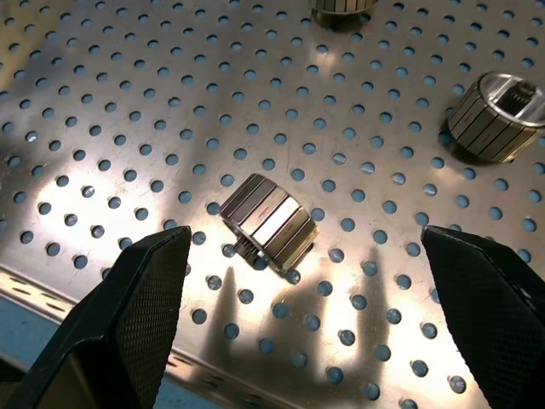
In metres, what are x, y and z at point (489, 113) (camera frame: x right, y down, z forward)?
(0.098, -0.041, 0.144)

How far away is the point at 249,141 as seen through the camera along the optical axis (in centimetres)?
16.9

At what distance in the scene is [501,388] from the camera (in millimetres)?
68

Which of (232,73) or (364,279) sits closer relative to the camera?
(364,279)

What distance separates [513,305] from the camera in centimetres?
6.5

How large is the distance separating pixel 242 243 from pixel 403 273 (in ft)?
0.234

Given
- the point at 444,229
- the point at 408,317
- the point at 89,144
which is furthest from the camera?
the point at 89,144

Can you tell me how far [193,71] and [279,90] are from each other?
49 mm

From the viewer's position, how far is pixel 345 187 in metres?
0.160

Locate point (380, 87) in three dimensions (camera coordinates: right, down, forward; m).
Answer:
(0.061, -0.064, 0.177)

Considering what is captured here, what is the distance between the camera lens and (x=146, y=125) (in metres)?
0.173

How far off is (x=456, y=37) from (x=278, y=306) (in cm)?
17.8

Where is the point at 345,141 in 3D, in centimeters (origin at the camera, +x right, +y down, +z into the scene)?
(4.0, -3.3, 16.7)

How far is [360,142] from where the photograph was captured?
6.56 inches

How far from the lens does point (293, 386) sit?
0.435 feet

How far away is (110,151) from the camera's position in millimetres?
169

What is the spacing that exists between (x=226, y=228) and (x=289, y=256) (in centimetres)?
3.6

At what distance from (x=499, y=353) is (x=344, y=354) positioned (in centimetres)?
7.5

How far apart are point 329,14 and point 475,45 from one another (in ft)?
0.275

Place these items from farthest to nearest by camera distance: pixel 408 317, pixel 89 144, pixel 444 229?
pixel 89 144
pixel 408 317
pixel 444 229

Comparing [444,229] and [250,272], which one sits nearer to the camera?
[444,229]

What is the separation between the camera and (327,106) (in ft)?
0.572
